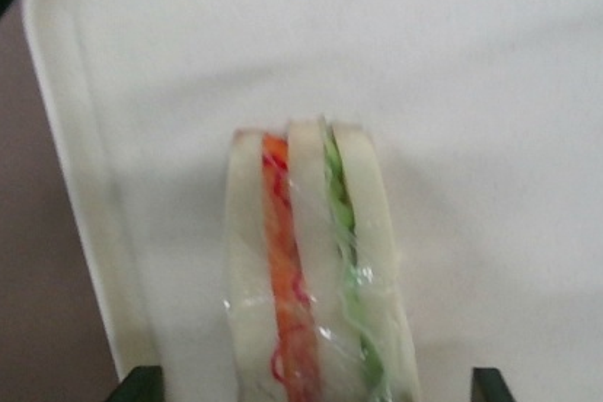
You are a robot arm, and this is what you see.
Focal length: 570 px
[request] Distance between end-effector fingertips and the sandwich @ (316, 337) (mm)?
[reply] 25 millimeters from the fingertips.
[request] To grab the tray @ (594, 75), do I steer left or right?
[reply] Right for the tray @ (594, 75).
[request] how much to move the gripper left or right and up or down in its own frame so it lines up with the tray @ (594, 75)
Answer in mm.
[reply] The gripper should go 89 millimeters to the right and 88 millimeters up.
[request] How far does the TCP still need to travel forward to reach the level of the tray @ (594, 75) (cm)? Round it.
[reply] Something like 4 centimeters.
